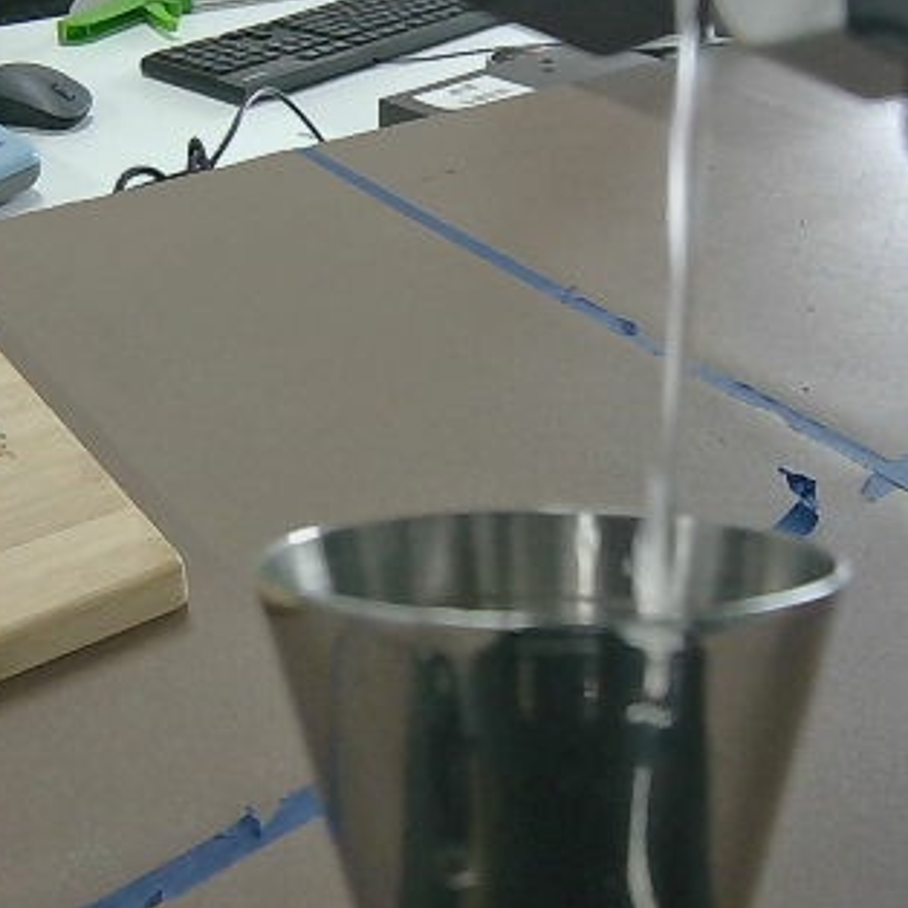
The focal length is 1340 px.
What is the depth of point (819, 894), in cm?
32.3
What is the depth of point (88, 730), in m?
0.367
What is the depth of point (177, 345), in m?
0.560
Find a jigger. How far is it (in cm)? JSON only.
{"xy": [553, 761], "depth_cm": 11.1}
